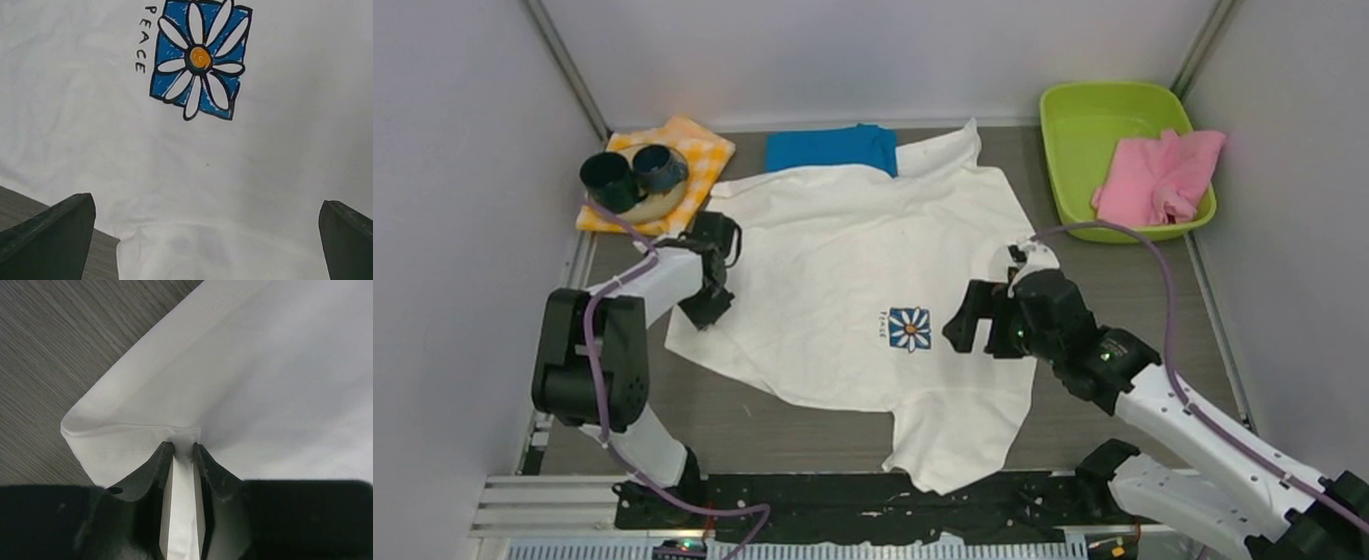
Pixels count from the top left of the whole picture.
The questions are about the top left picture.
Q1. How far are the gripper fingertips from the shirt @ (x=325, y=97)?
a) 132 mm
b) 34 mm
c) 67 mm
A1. a)

